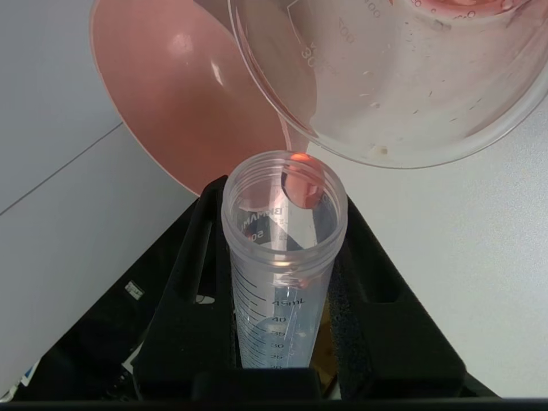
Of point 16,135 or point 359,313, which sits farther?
point 16,135

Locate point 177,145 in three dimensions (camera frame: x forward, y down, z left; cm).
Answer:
(27.7, -4.6, 7.4)

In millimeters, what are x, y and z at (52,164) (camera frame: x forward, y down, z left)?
(350, -41, 222)

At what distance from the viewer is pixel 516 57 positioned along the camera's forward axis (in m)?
0.169

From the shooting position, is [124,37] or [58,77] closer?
[124,37]

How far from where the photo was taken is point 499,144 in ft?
0.674

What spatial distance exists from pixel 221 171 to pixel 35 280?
328 mm

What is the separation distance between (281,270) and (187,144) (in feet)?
0.679

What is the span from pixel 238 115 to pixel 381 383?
0.241 meters

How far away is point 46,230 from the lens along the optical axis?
40.0 cm

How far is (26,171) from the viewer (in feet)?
1.064

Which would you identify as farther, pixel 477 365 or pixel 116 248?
pixel 116 248

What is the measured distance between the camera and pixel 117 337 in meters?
1.081

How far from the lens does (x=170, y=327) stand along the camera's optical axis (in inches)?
2.77

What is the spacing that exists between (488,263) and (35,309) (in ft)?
1.736

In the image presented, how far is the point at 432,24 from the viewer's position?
0.179 metres

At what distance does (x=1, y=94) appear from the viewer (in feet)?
0.832
